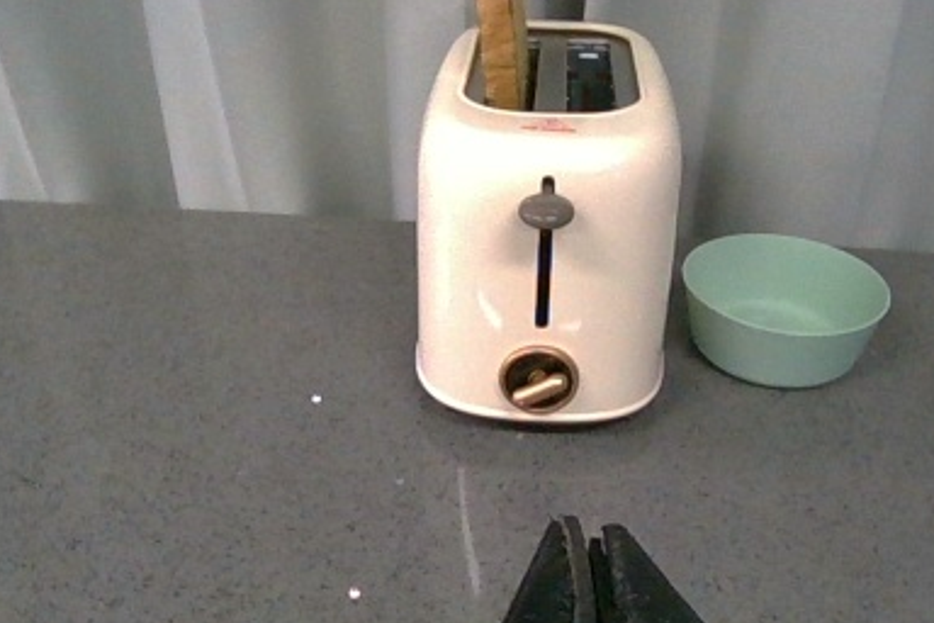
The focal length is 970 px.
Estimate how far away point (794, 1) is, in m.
0.63
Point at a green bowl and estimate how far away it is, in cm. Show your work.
Position in the image: (789, 312)
Edge pixels: (689, 310), (886, 310)
Apparent size = 886 − 689 = 197 px
Physical size ≈ 11.5 cm
Distance from the camera = focal length × physical size ÷ apparent size = 970 × 11.5 ÷ 197 = 56.6 cm
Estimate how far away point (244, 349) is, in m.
0.59
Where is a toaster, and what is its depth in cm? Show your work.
Position in the image: (546, 203)
Edge pixels: (419, 218), (675, 226)
Apparent size = √((675 − 419)² + (226 − 218)²) = 256 px
Physical size ≈ 12.1 cm
Distance from the camera = focal length × physical size ÷ apparent size = 970 × 12.1 ÷ 256 = 45.8 cm
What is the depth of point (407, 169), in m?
0.72
